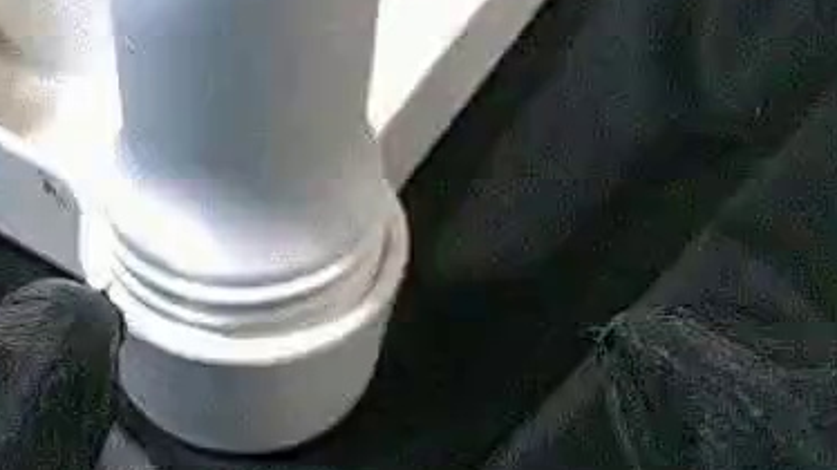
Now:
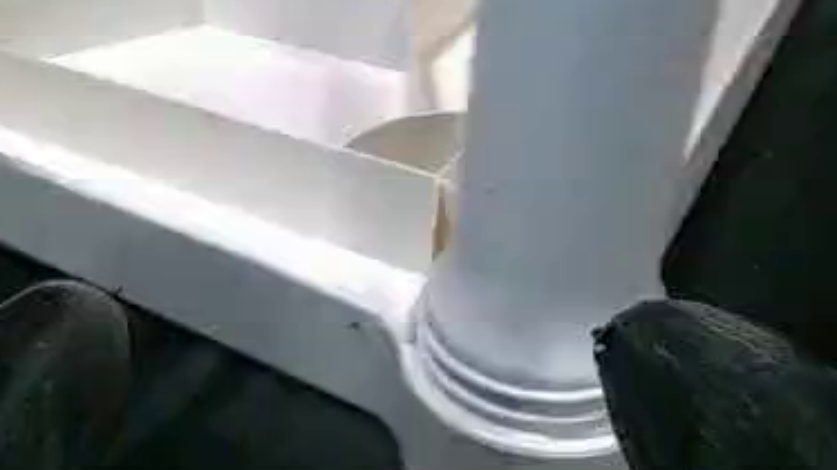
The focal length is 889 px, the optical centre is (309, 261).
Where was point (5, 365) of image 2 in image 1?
on the gripper
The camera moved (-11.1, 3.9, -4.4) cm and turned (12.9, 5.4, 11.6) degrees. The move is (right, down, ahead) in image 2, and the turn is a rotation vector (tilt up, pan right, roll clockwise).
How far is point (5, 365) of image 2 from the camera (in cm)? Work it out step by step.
In image 1: it moves with the camera, so can't triangulate
Depth by eye ~ 8.3 cm
